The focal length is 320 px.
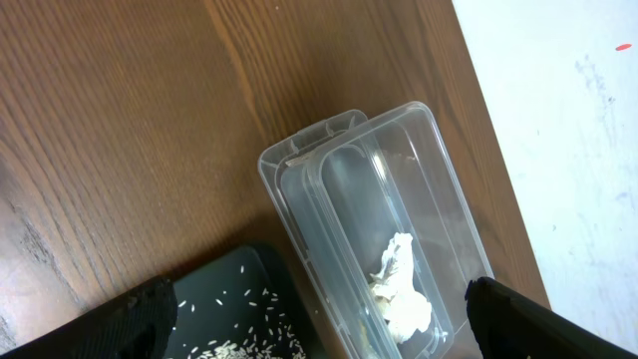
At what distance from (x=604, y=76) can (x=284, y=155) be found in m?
0.38

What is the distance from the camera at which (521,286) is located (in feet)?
1.67

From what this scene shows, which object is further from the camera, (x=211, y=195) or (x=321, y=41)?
(x=321, y=41)

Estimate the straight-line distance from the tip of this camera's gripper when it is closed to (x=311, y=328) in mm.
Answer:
263

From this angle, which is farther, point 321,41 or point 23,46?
point 321,41

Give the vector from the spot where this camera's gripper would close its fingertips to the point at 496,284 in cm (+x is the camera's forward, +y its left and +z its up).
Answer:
(-1.0, -4.7, 0.6)

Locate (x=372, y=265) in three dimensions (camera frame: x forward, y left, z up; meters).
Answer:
(0.363, -0.057, -0.096)

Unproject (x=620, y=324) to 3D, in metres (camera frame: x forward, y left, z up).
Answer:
(0.473, -0.440, -0.212)

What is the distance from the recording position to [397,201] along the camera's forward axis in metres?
0.38

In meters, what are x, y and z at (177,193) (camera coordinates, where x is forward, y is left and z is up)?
(0.280, 0.124, -0.012)

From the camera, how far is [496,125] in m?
0.49

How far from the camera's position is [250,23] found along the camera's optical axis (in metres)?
0.32

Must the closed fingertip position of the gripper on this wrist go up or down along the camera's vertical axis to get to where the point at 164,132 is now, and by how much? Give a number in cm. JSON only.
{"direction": "up", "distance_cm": 7.5}

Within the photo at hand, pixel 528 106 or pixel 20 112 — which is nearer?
pixel 20 112

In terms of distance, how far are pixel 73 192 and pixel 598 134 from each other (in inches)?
21.84

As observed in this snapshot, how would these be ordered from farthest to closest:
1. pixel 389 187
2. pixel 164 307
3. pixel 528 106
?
pixel 528 106, pixel 389 187, pixel 164 307

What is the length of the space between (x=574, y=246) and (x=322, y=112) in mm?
431

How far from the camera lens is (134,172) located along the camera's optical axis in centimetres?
26.4

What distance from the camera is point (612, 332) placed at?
1.595 feet

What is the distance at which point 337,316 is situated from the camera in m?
0.34

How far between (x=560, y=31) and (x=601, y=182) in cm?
19.9

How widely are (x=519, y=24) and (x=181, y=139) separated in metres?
0.43

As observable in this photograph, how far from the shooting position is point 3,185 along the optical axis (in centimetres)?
22.6

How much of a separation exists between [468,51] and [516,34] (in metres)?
0.07

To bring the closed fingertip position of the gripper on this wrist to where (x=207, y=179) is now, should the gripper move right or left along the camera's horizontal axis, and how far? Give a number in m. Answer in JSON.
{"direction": "left", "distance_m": 0.102}

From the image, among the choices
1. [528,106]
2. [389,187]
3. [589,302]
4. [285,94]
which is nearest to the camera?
[285,94]

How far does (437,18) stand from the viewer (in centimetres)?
44.7
